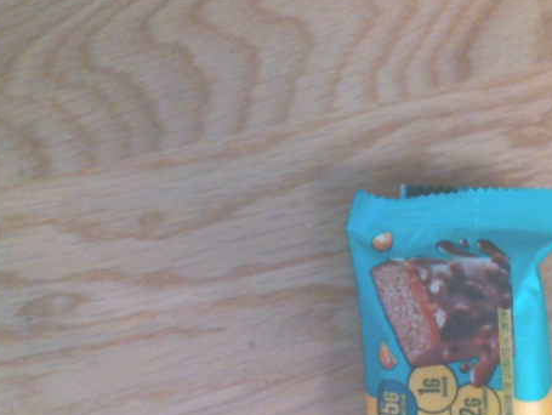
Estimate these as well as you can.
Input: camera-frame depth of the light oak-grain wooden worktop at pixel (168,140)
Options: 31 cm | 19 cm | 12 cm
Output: 19 cm
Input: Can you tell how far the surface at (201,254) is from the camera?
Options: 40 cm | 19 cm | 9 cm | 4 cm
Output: 19 cm
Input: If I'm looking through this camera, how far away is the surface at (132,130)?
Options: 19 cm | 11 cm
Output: 19 cm
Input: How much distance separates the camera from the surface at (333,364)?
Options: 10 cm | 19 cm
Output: 19 cm
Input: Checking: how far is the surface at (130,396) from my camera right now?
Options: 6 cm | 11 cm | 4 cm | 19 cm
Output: 19 cm
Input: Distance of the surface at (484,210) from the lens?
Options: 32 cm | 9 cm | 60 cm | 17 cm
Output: 17 cm
